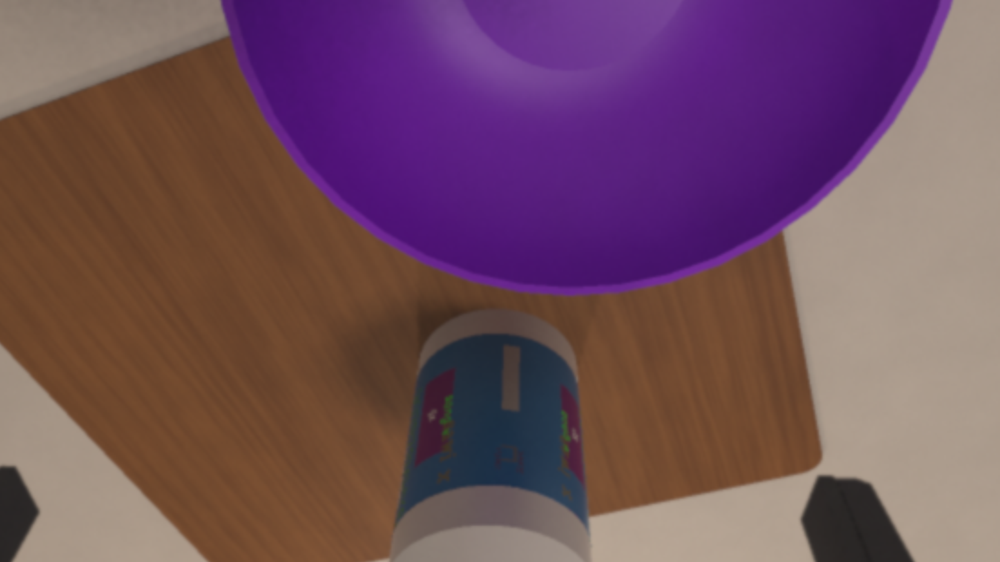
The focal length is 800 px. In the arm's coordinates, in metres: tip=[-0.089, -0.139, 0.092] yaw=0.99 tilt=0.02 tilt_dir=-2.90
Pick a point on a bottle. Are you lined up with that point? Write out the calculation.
Bottle: at (491, 508)
Where the gripper would land: (478, 44)
Error right in the picture ≈ 0.008 m
Error up in the picture ≈ -0.111 m
Picture right, in the arm's axes = (cos(yaw), sin(yaw)) = (cos(0.99), sin(0.99)) = (0.549, 0.836)
Picture up, in the arm's axes = (-sin(yaw), cos(yaw)) = (-0.836, 0.549)
Move = error right * picture right + error up * picture up = 0.008 * (0.549, 0.836) + (-0.111) * (-0.836, 0.549) = (0.097, -0.054) m
Goal = tip + move = (-0.089, -0.139) + (0.097, -0.054) = (0.008, -0.193) m
Length of the move = sqrt(0.097^2 + (-0.054)^2) = 0.111 m
Lined up (within 0.02 m)? 0.111 >= 0.02, so no
